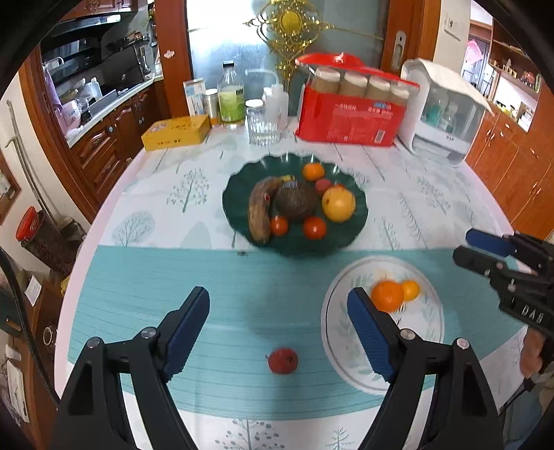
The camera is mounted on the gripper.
Stretching a string straight from the camera to each, which of the dark red fruit near (x=283, y=360) or the dark avocado needs more string? Format: JSON Answer: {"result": "the dark avocado"}
Would a depth camera at this viewpoint give the dark avocado a greater depth reading than the dark red fruit near (x=283, y=360)? Format: JSON Answer: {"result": "yes"}
